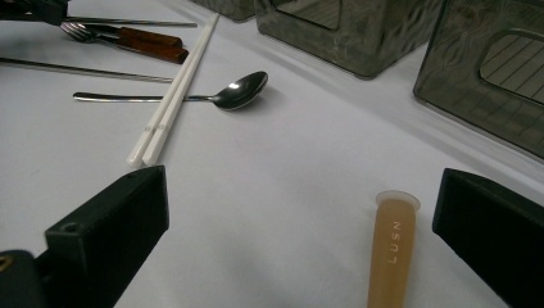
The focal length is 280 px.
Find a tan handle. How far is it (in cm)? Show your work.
Pixel: (390, 252)
Endpoints: (373, 248), (412, 251)
Span in pixels = √((412 - 373)² + (251 - 248)²) = 39 px
Actual span ≈ 1.7 cm
Distance = focal length × actual span / span in pixels = 280 × 1.7 / 39 = 12.2 cm
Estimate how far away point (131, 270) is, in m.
0.071
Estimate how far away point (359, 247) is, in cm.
13.7
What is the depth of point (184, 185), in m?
0.175
